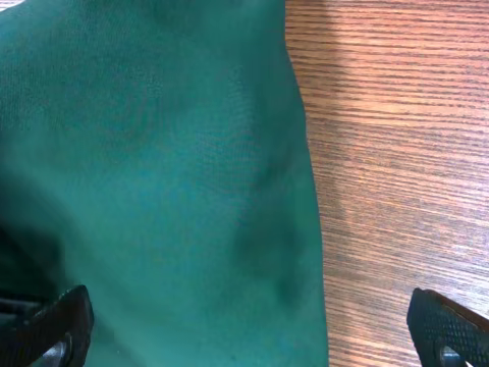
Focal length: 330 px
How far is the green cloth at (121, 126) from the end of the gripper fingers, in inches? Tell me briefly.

About 5.4 in from the green cloth.

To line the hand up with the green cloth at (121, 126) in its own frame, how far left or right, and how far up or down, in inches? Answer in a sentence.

It's 3.1 in to the left and 0.9 in up in the gripper's frame.

